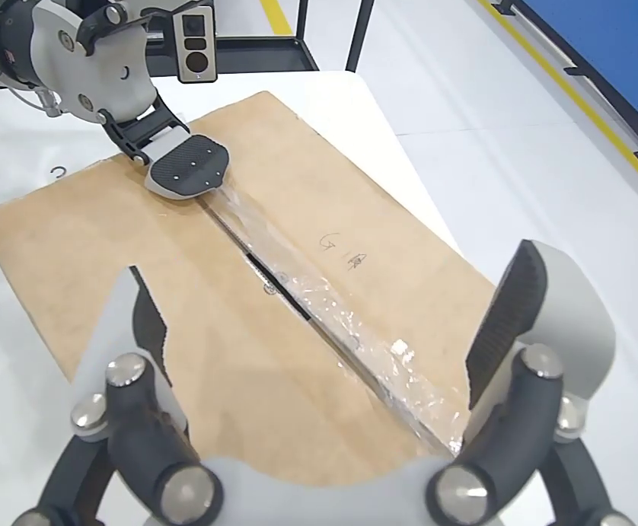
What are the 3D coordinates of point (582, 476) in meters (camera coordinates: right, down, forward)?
(0.051, 0.043, 0.071)

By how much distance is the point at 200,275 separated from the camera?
0.240 m

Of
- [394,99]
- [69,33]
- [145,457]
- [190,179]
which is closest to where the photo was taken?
[145,457]

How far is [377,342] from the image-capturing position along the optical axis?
0.751 feet

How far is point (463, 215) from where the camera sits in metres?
1.223

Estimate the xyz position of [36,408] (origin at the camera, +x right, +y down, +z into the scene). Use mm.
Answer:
(-245, 127, 336)

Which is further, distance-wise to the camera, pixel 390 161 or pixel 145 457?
pixel 390 161

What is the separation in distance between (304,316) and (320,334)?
0.015 metres

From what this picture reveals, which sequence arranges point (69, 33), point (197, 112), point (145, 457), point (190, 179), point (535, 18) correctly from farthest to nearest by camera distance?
1. point (535, 18)
2. point (197, 112)
3. point (190, 179)
4. point (69, 33)
5. point (145, 457)

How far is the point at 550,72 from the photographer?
177.3 cm

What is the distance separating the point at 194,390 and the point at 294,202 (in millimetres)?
136

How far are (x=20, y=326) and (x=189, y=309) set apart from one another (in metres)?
0.248

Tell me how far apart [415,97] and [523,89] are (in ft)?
2.037

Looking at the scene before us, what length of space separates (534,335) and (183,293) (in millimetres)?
203

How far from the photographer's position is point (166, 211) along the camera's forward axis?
0.257 m

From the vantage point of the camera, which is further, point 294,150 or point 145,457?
point 294,150

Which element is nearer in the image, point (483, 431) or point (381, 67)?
point (483, 431)

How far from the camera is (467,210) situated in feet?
4.063

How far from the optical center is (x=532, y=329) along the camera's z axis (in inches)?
3.02

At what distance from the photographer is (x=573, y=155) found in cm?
146.4

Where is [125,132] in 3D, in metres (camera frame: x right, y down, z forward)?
(-0.131, -0.085, 0.245)

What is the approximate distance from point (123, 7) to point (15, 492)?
1.199 feet

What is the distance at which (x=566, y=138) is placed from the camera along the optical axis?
1.516 meters
